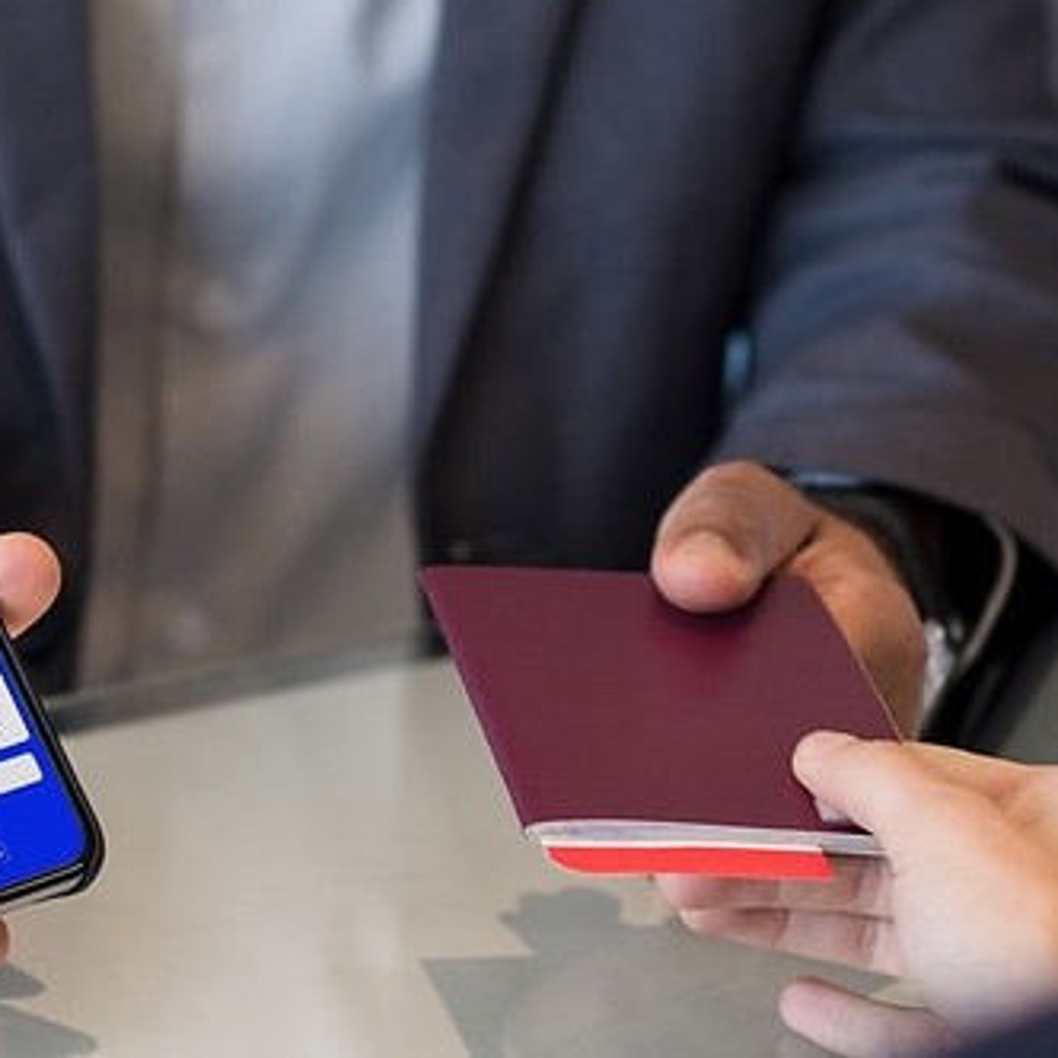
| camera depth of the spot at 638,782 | 1.07m |
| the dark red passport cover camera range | 1.10m |
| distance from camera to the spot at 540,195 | 1.45m |
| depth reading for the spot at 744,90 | 1.46m |
